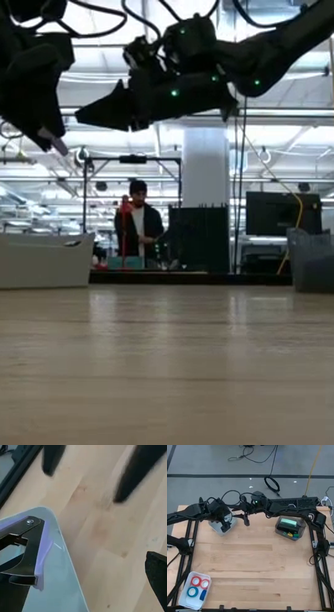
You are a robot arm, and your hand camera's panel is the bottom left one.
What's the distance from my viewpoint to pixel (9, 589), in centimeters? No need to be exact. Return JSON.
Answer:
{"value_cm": 7}
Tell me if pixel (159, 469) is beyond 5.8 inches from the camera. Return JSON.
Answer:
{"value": true}
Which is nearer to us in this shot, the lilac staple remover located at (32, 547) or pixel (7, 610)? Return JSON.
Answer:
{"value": "pixel (7, 610)"}
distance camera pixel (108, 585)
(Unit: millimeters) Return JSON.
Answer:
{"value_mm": 286}
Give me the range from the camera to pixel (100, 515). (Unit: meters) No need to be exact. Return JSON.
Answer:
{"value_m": 0.32}
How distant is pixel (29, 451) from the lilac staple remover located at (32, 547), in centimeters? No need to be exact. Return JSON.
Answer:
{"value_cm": 31}
